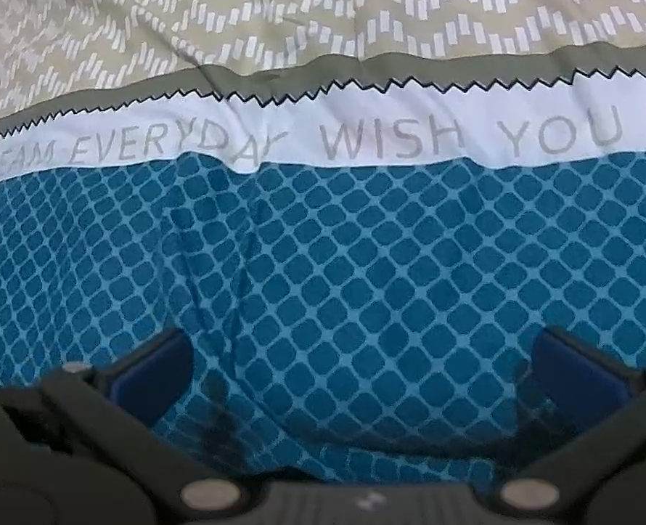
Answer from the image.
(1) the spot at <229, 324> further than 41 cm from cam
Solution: no
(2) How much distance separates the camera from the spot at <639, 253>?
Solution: about 17.0 cm
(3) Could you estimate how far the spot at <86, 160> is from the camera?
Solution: about 27.2 cm
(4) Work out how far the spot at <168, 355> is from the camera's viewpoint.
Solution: about 12.9 cm
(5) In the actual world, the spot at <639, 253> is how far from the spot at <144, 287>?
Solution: about 19.6 cm
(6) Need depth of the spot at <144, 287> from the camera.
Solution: about 22.3 cm
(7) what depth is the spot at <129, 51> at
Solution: about 30.0 cm
